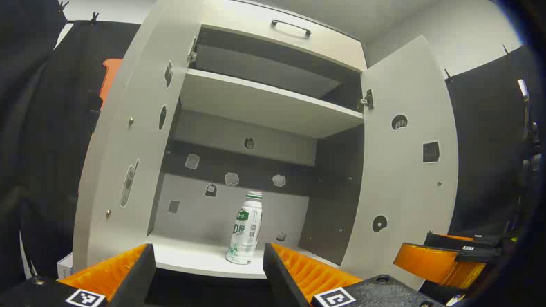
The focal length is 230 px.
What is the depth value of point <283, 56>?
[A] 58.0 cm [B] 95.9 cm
A
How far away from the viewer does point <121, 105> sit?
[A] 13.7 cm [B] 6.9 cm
A
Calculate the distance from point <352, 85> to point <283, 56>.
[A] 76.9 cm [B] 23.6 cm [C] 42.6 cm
B
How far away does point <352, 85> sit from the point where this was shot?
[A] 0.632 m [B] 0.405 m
A
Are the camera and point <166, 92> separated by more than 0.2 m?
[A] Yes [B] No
A
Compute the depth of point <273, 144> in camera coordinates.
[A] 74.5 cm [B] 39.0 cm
A
